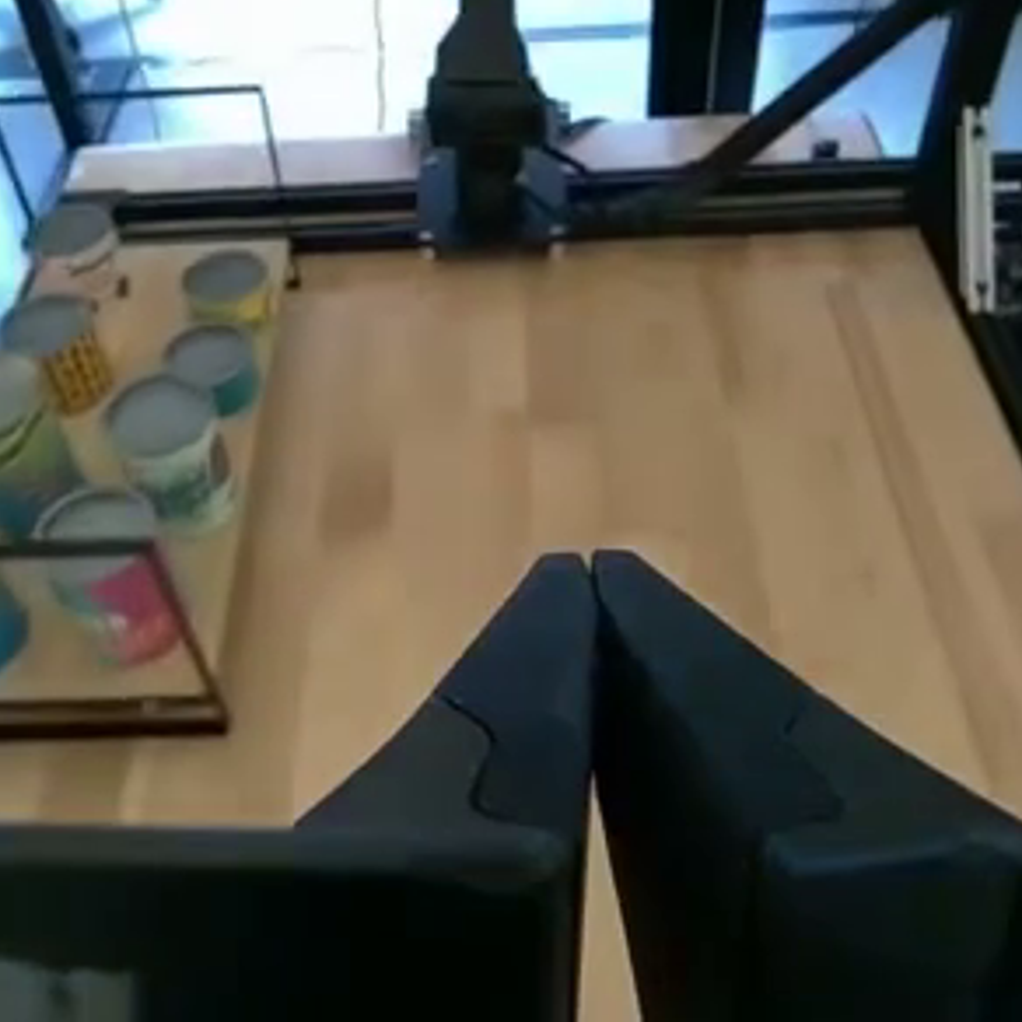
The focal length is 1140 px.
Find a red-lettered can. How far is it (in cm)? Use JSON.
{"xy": [106, 586], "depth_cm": 57.9}
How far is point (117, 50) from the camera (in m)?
2.897
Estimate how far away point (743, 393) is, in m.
0.818
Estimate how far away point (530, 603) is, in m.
0.090
